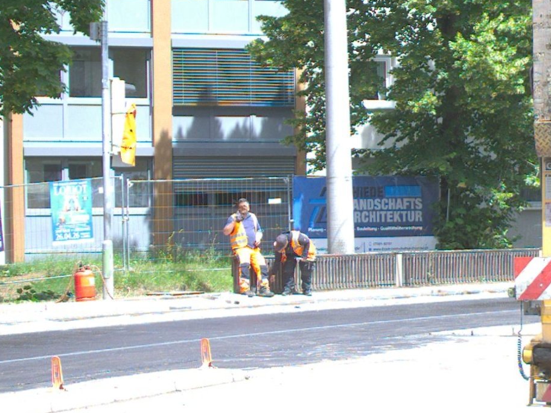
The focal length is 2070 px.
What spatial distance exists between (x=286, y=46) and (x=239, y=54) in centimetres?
900

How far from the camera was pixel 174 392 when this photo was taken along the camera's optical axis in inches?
670

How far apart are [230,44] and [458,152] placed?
31.2 feet

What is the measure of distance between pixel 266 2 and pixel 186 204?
17.5 feet

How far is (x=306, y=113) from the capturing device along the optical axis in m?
50.9

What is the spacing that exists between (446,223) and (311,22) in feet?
17.1

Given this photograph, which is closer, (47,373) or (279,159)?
(47,373)

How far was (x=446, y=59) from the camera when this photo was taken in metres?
43.1

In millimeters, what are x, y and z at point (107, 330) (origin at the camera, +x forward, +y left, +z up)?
(26644, 2162, -1581)

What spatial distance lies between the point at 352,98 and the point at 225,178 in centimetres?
1463

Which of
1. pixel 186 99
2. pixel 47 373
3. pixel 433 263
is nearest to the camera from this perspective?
pixel 47 373

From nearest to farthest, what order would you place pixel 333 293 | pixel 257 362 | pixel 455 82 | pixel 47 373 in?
pixel 47 373
pixel 257 362
pixel 333 293
pixel 455 82

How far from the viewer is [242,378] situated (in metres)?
18.1

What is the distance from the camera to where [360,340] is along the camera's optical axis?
24098mm

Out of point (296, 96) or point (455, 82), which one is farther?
point (296, 96)

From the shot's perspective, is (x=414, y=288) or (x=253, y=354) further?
(x=414, y=288)

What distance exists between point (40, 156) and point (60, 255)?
235 cm

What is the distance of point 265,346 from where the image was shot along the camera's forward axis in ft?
75.1

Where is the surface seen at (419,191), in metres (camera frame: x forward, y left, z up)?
(42.61, -2.98, 0.30)

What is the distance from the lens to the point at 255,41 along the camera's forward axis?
166ft

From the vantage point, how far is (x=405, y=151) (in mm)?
42771

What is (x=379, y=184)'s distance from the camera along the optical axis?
4225 cm

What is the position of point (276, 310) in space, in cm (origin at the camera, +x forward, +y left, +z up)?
(3078, -1, -153)
